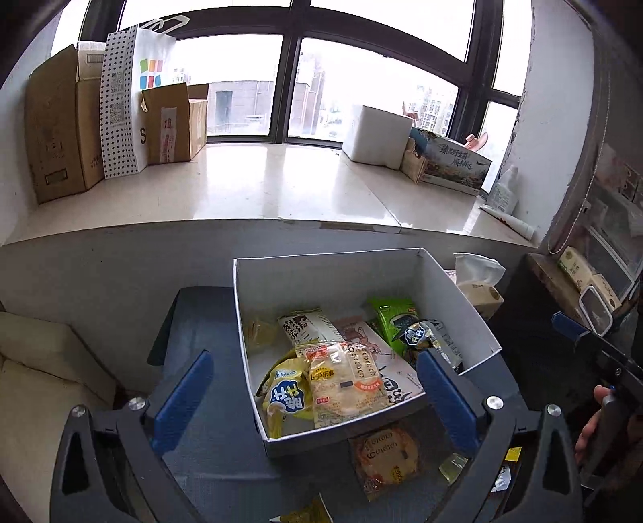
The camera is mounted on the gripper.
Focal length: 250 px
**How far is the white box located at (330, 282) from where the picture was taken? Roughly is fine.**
Roughly 14 in.

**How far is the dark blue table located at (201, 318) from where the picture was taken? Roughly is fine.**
Roughly 14 in.

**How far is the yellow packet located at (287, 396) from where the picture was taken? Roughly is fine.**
Roughly 9 in.

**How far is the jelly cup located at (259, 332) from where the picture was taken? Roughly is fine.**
Roughly 13 in.

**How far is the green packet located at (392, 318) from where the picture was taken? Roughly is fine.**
Roughly 14 in.

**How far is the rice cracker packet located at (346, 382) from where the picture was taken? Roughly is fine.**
Roughly 9 in.

